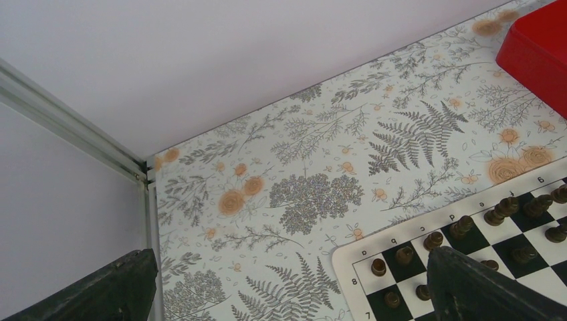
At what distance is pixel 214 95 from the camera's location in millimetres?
475

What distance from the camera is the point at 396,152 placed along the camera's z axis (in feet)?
1.32

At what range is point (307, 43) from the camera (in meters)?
0.45

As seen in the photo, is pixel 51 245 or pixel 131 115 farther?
pixel 131 115

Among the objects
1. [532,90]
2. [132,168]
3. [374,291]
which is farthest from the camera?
[132,168]

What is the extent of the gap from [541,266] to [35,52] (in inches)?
24.34

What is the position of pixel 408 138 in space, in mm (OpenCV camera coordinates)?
(175, -29, 406)

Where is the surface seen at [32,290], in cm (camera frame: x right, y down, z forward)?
(-26.0, 13.5, 29.6)

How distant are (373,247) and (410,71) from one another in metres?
0.29

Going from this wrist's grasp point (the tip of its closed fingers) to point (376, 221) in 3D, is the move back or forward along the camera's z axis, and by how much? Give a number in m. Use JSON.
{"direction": "forward", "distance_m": 0.268}

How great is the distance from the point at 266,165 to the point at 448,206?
25.1cm

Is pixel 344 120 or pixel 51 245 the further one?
pixel 344 120

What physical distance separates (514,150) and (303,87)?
321mm

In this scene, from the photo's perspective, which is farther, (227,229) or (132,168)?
(132,168)

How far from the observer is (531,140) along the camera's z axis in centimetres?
36.2

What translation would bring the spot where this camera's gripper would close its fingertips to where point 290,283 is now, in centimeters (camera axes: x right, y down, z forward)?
(0.5, 11.7, 25.8)

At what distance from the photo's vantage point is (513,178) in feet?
1.13

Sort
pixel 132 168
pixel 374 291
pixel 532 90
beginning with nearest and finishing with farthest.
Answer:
pixel 374 291
pixel 532 90
pixel 132 168

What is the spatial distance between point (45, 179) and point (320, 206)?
1.161ft

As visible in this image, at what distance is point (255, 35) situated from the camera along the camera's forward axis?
41.3cm

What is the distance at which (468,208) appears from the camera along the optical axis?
342 millimetres

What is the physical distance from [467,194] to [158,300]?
16.60 inches

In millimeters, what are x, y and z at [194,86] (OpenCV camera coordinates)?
(-141, -114, 450)

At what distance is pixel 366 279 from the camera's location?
0.33 metres

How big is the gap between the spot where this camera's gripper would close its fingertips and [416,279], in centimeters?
28.5

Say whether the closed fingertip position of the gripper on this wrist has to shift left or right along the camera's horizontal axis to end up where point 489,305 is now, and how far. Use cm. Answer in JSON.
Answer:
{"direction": "right", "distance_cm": 4.5}

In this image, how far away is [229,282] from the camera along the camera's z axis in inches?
14.67
